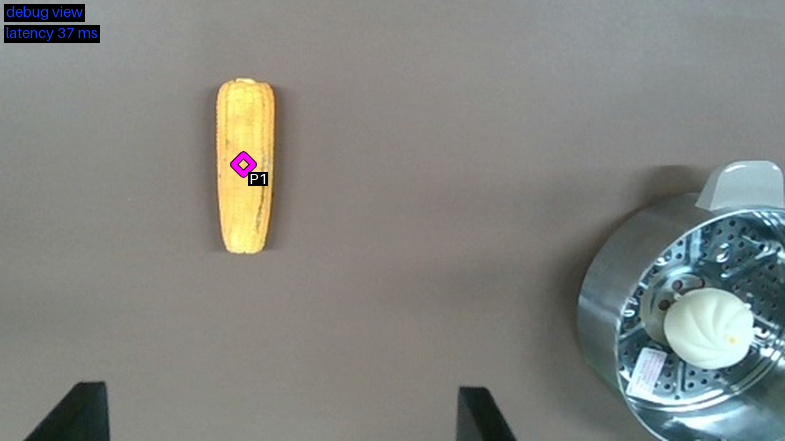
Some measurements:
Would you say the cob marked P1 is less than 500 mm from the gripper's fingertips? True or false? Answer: True
